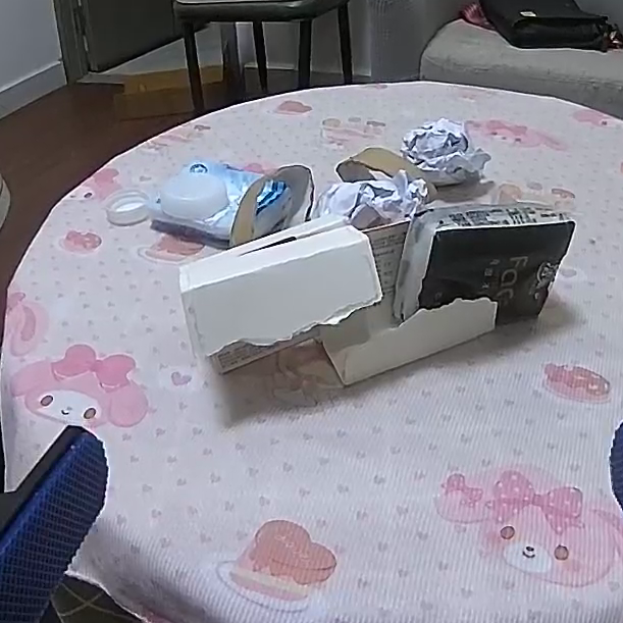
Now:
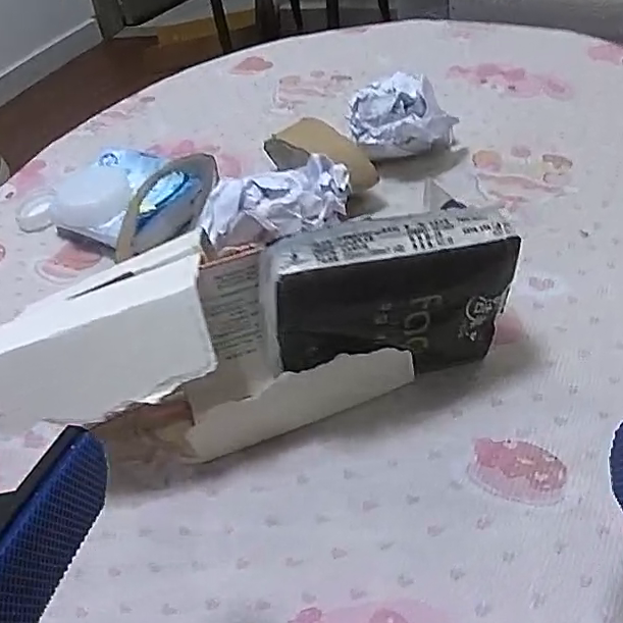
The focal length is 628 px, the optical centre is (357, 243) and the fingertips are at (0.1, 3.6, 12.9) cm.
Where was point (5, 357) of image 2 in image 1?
[206, 289]
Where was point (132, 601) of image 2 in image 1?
[309, 486]
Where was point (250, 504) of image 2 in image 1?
[389, 412]
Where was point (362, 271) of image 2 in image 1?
[483, 235]
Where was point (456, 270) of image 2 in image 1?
[535, 242]
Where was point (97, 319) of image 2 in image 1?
[285, 263]
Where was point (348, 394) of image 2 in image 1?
[450, 336]
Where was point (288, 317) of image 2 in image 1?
[433, 265]
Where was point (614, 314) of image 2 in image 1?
[622, 293]
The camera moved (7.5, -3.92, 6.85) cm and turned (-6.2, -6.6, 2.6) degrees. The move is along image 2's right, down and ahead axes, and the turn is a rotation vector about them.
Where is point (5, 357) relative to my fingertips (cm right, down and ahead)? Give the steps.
Match in image 1: (206, 289)
Lens distortion: too large to triangulate
Estimated depth ≈ 15.8 cm
Right of the camera ≈ -10.1 cm
Down from the camera ≈ 3.3 cm
From the fingertips = (right, down, depth) - fingertips = (-10.1, 3.3, 15.8) - (0.1, 3.6, 12.9) = (-10.2, -0.3, 2.9) cm
If I closed now, would that point be between the fingertips? no
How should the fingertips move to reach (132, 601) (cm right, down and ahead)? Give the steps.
Match in image 1: (309, 486)
Lens distortion: too large to triangulate
Estimated depth ≈ 15.0 cm
Right of the camera ≈ -6.5 cm
Down from the camera ≈ 10.2 cm
From the fingertips = (right, down, depth) - fingertips = (-6.5, 10.2, 15.0) - (0.1, 3.6, 12.9) = (-6.6, 6.6, 2.1) cm
If I closed now, would that point be between the fingertips? no
